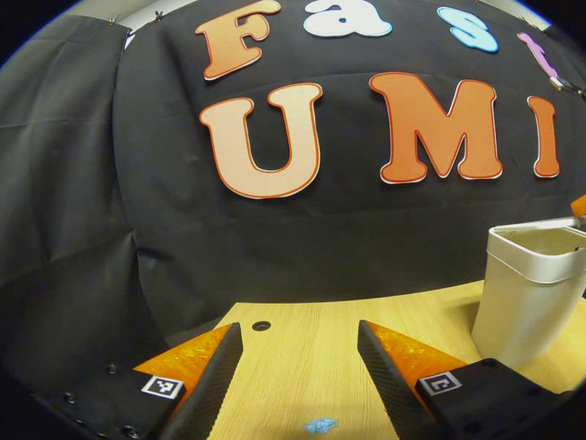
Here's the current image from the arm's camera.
**Question:** Please determine how far apart the surface at (469, 230) and the wooden table near (305, 352) are. Answer in centimeters. Use a full sentence.
**Answer:** The surface at (469, 230) and the wooden table near (305, 352) are 50.9 centimetres apart.

**Question:** Under 100 centimetres from the camera, the surface at (254, 52)? Return a boolean.
**Answer:** true

**Question:** how far away is the wooden table near (305, 352) from the camera in this shot
Answer in centimeters. Use a full sentence.
**Answer:** The camera's distance to the wooden table near (305, 352) comes out to 42.2 centimetres.

**Question:** Can you tell if the surface at (293, 392) is closer to the camera than the surface at (177, 249)? Return a boolean.
**Answer:** true

